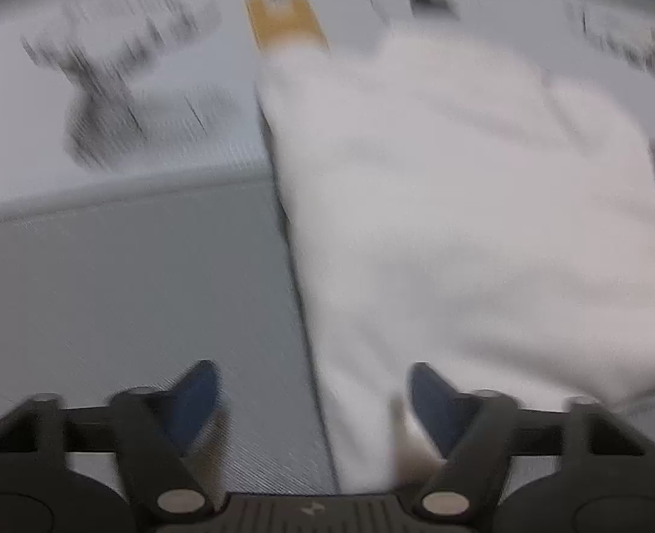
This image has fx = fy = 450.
At which pixel can you see a tan tag, and how far away, in cm? (285, 19), 35.4 cm
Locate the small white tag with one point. Not in view.
